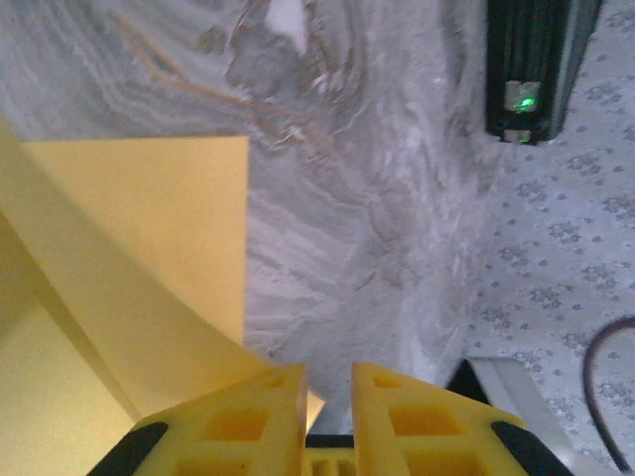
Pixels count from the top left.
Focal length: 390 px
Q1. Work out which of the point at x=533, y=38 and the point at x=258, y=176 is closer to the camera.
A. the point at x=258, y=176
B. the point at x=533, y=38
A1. A.

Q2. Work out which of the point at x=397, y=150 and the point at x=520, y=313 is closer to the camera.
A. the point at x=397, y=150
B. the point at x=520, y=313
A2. A.

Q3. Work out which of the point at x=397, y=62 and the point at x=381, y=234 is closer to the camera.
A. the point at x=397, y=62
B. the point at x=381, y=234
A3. A.

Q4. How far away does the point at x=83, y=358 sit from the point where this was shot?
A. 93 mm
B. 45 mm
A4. A.

